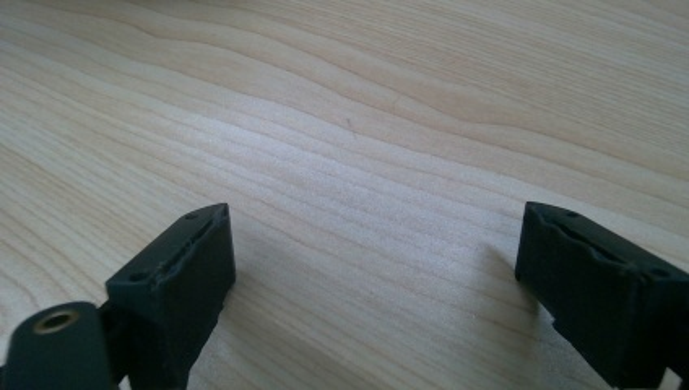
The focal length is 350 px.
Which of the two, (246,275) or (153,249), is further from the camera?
(246,275)

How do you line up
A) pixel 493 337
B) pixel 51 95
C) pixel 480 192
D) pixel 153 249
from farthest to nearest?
pixel 51 95 > pixel 480 192 > pixel 493 337 > pixel 153 249

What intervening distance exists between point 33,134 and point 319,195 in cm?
10.7

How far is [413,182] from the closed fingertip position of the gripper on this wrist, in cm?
2.0

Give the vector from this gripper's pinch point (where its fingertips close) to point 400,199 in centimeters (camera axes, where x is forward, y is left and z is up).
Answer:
(0.1, -0.9, 0.7)

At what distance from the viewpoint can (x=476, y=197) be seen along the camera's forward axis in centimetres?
11.4

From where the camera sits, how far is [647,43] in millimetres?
151

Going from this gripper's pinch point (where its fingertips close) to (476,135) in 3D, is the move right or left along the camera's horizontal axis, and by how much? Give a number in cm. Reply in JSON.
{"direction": "right", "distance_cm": 3.9}

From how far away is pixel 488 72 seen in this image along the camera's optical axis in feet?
0.465

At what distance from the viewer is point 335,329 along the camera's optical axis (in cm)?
9.5

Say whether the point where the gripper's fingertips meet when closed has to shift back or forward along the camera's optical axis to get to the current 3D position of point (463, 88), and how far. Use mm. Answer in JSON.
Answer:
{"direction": "forward", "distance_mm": 25}

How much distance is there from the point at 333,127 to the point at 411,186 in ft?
0.117

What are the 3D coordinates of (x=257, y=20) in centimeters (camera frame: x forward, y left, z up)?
(15.7, 3.8, 7.9)

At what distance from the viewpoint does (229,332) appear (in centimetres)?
9.4

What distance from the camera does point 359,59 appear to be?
5.71 inches

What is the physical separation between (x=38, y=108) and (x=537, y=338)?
0.608 feet

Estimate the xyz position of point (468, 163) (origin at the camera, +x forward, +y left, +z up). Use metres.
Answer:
(0.121, -0.043, 0.011)

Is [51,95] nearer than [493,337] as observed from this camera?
No

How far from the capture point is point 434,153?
0.122 metres

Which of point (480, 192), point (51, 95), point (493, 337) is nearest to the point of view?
point (493, 337)

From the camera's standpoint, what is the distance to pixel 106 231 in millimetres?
108

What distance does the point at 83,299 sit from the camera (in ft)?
0.322

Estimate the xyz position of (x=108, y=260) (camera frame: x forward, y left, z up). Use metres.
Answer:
(0.103, 0.069, -0.019)

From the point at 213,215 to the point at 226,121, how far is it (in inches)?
2.35

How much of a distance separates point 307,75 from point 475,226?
85mm

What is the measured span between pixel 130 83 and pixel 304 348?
0.121 m

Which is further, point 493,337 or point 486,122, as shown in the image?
point 486,122
